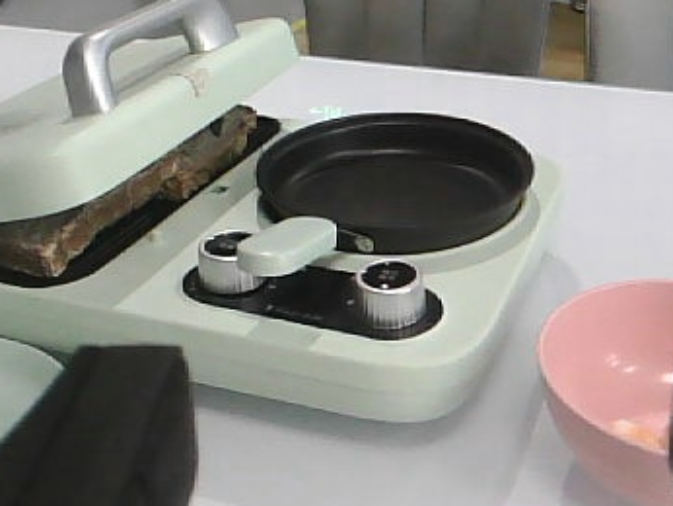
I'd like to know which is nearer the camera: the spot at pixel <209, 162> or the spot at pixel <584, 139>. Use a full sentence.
From the camera's viewpoint, the closer of the spot at pixel <209, 162> and the spot at pixel <584, 139> is the spot at pixel <209, 162>.

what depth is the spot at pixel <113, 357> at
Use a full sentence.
The distance between the lens and the spot at pixel <113, 357> is 0.104 m.

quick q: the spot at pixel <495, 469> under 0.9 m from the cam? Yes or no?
Yes

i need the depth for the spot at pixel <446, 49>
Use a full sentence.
Relative to the camera, the spot at pixel <446, 49> sits at a depth of 1.840 m.

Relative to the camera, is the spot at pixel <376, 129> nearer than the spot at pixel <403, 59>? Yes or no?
Yes

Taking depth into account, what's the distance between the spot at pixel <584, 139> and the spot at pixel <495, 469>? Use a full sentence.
The distance of the spot at pixel <584, 139> from the spot at pixel <495, 469> is about 0.411 m.

